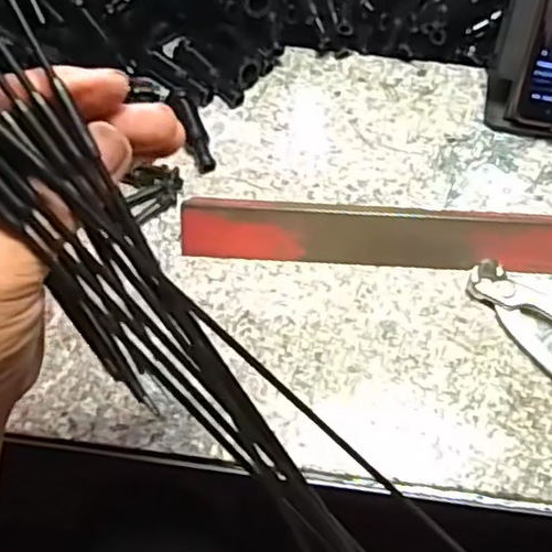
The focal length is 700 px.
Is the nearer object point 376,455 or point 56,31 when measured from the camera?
point 376,455

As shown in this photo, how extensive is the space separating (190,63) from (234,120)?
0.196 feet

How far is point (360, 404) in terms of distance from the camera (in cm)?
43.2

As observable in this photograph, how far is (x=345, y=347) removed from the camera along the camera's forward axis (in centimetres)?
45.4

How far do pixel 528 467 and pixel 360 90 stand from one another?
12.88 inches

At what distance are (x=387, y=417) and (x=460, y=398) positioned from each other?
4.8cm

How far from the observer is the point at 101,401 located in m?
0.450

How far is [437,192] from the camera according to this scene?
0.517 m

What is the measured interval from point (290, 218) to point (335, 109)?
0.126 m

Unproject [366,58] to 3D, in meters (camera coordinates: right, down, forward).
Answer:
(0.077, -0.177, 0.592)

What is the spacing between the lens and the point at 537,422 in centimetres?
41.4

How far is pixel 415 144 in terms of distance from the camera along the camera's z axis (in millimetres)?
541

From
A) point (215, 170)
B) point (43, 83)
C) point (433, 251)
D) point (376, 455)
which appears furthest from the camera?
point (215, 170)

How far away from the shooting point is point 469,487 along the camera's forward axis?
39.8 centimetres

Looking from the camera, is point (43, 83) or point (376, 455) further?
point (376, 455)

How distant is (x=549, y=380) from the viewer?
42.6cm

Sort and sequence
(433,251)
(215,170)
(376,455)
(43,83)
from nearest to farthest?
(43,83) < (376,455) < (433,251) < (215,170)

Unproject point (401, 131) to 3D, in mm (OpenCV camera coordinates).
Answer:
(99, -111, 550)

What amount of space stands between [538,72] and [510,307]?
0.177 meters

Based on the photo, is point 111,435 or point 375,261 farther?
point 375,261

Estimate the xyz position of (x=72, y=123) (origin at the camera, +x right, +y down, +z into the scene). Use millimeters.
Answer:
(-58, -43, 217)

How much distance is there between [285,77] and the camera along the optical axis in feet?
1.936
